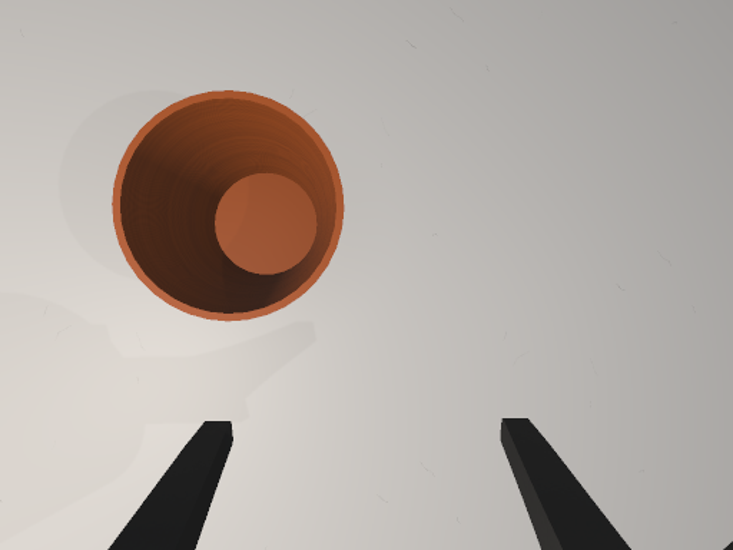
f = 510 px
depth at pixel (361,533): 289 mm
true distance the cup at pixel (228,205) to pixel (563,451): 236 mm
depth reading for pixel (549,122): 287 mm
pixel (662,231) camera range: 291 mm
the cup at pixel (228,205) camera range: 279 mm
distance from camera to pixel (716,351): 293 mm
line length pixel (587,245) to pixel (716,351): 98 mm
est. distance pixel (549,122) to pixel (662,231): 90 mm
